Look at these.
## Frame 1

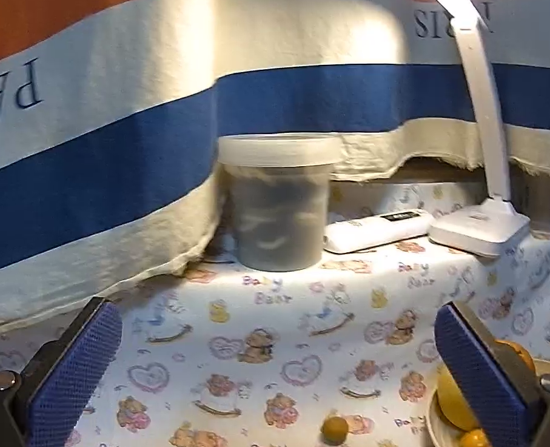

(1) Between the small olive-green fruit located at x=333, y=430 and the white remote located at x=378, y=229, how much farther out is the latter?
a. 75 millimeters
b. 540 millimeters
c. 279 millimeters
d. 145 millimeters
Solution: a
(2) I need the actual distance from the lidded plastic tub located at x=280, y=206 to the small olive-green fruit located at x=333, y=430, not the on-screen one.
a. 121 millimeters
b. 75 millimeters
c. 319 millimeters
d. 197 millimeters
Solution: d
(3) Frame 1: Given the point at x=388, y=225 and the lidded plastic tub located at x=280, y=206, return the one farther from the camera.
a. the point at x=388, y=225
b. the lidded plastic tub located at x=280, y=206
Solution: a
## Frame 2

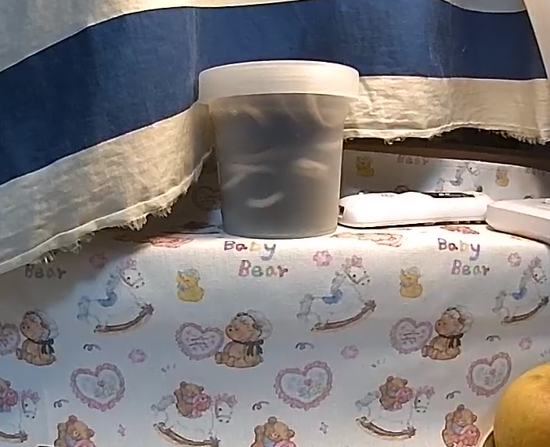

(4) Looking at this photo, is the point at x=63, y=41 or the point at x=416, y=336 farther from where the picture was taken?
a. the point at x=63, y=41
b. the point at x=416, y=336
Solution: b
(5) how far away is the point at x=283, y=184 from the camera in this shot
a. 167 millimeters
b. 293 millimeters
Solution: b
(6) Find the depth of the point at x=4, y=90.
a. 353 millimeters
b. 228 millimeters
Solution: b
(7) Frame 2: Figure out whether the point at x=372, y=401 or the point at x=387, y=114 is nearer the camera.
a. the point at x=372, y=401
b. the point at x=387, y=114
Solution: a
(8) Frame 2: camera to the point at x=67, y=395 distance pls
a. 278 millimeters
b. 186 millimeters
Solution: a
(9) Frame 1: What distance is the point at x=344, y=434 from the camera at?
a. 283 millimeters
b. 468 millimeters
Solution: a
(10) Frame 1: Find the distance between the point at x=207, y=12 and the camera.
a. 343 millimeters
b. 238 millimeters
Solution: b
